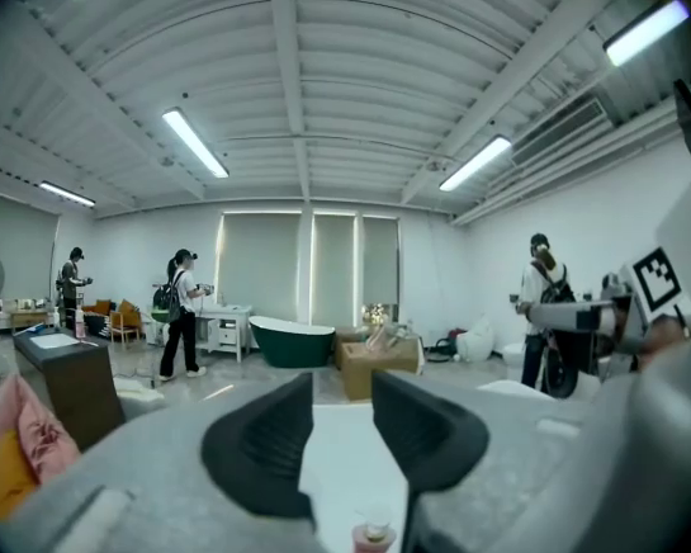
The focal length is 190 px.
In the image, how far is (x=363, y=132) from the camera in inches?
94.98

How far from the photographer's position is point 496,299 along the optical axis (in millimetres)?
3710

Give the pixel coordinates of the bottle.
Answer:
[372,544]

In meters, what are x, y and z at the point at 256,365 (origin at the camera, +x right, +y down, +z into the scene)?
(-1.596, 1.629, 3.080)

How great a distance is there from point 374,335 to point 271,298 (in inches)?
93.73

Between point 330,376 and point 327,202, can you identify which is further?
point 327,202

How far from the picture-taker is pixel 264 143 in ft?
8.233

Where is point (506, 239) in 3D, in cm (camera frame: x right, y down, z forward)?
(349.1, -81.0, 345.7)

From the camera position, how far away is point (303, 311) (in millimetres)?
4047

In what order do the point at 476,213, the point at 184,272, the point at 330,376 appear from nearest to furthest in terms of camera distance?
the point at 184,272 → the point at 330,376 → the point at 476,213

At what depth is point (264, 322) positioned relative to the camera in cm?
333.3

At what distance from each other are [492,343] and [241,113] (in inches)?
230.31

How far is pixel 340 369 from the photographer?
3.073 meters

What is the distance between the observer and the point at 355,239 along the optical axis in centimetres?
440.5

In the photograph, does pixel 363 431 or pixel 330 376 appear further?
pixel 330 376

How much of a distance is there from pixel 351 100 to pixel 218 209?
3770mm

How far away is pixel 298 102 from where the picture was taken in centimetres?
170.9

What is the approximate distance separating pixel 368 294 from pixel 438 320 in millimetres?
1832
